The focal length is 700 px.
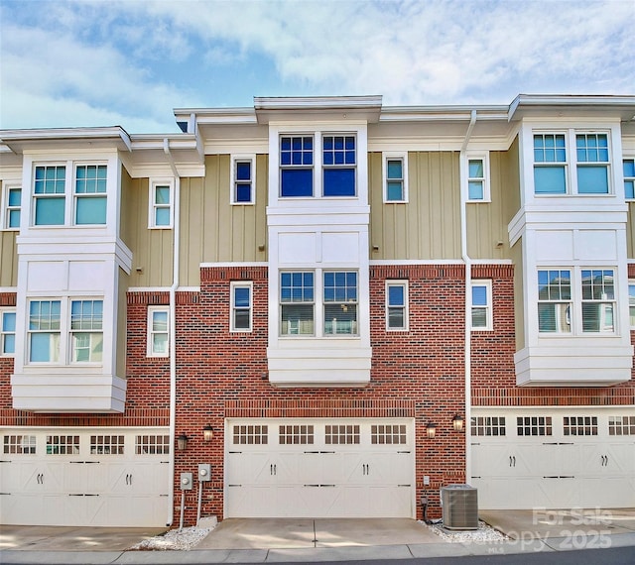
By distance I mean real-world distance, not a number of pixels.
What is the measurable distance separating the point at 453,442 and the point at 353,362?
254 cm

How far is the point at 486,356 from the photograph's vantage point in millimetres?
13492

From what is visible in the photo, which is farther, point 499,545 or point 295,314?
point 295,314

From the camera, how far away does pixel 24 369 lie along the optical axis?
13.0m

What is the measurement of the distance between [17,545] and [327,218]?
25.7 ft

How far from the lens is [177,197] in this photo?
14.1 m

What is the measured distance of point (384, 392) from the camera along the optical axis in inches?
527

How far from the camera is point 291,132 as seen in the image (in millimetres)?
13531

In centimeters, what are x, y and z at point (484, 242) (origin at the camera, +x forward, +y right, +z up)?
(1386, 333, 80)

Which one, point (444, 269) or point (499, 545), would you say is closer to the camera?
point (499, 545)

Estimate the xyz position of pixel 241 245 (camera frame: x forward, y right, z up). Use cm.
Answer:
(1394, -152, 75)

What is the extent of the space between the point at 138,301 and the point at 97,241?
1.46m

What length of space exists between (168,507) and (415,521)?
184 inches

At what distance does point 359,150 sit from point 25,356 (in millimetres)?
7430

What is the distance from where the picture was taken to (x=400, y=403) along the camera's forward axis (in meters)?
13.4

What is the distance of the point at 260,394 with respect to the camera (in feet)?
44.1

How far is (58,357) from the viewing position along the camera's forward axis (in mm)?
13055

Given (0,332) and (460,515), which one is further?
(0,332)

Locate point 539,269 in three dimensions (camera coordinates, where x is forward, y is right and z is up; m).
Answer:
(12.92, 4.12, 0.25)

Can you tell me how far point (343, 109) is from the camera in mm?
13164

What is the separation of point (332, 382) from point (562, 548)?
4682 millimetres
